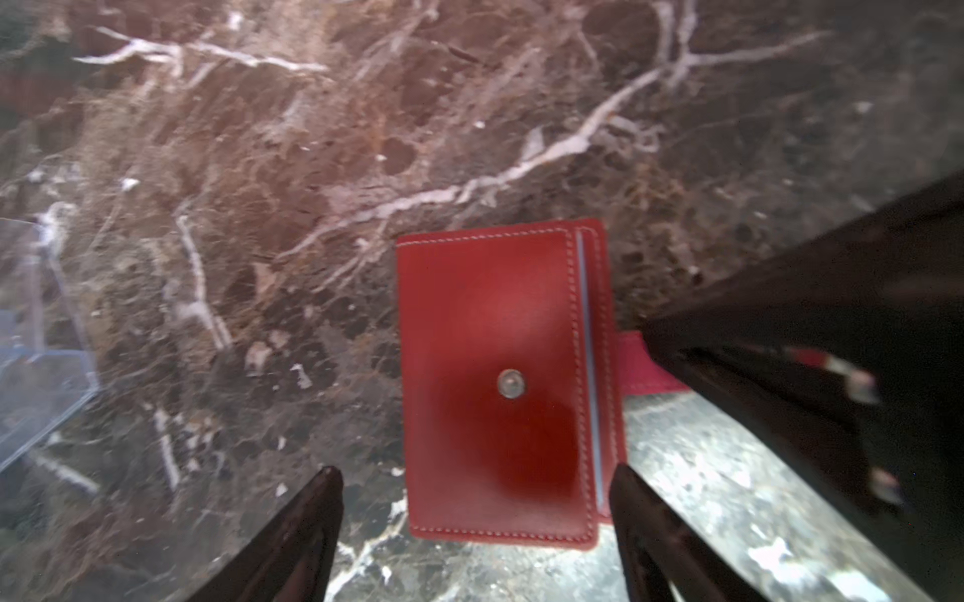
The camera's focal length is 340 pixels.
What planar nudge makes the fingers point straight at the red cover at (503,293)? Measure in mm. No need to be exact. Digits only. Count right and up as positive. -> 11, 34
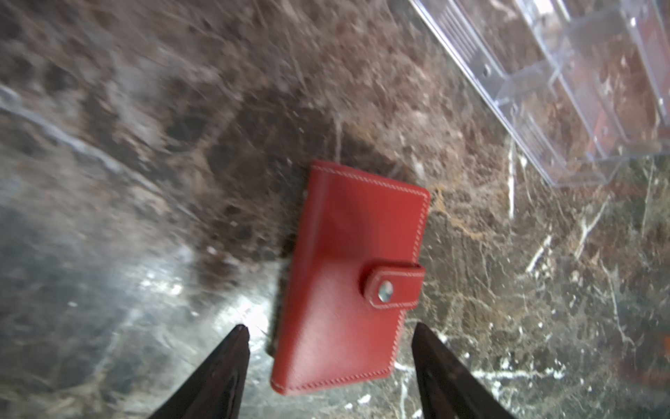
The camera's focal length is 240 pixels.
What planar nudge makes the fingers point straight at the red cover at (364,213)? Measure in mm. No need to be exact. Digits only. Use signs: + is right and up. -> 17, 33
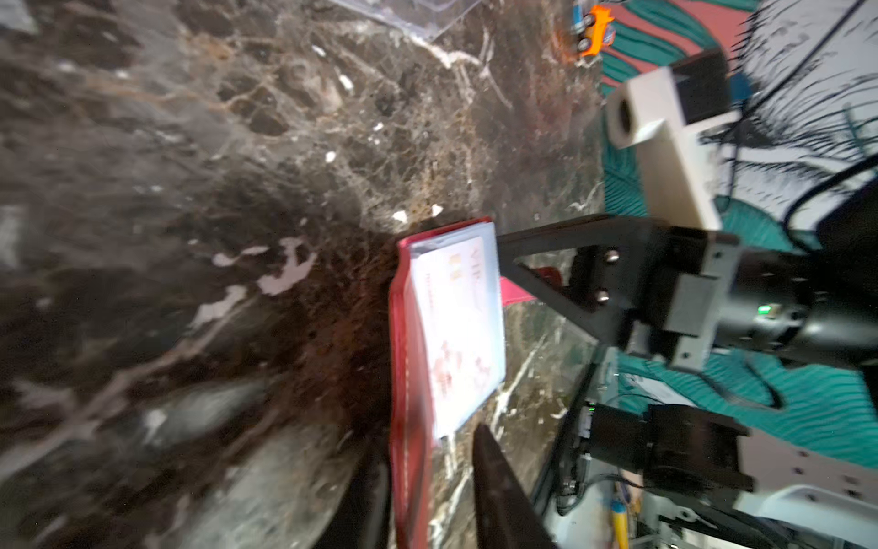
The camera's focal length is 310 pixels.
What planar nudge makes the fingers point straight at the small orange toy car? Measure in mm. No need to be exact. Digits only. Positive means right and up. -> 189, 157
